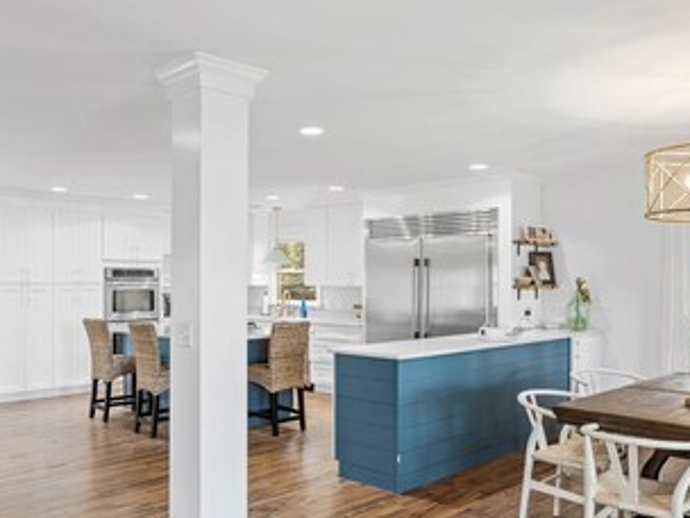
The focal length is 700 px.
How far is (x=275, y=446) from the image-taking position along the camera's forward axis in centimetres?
578

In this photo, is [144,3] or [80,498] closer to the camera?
[144,3]

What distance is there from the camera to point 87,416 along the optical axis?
7.11 m

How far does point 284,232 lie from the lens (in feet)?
31.0

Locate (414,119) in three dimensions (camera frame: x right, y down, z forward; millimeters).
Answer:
(450, -884, 4426)

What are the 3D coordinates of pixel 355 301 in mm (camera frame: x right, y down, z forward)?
(151, 527, 8771)

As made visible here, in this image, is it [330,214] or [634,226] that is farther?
[330,214]

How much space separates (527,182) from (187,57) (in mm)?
4163

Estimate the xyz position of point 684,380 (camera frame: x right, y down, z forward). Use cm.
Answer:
(206, 73, 410)

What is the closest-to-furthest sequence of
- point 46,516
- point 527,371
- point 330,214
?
point 46,516 → point 527,371 → point 330,214

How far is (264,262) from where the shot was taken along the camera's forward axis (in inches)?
361

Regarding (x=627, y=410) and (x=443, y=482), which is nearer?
(x=627, y=410)

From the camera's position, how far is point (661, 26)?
2773mm

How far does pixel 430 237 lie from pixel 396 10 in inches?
181

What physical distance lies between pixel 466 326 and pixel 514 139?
2.36 meters

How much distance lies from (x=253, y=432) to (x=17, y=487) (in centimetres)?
205

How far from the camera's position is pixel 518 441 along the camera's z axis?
5.44m

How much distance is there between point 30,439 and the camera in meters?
6.15

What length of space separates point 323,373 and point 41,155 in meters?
4.05

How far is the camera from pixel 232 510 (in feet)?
11.3

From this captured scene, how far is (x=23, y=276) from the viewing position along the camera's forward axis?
819 cm

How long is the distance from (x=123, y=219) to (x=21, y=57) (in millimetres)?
5798

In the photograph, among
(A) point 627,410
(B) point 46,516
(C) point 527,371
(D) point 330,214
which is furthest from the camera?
(D) point 330,214
